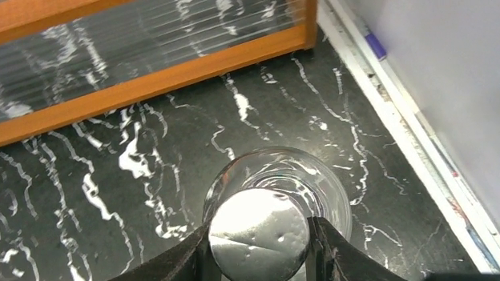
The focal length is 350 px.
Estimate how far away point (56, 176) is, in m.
0.36
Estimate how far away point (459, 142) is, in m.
0.34
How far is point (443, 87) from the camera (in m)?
0.31
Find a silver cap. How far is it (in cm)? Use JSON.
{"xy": [260, 237], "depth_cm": 11.5}
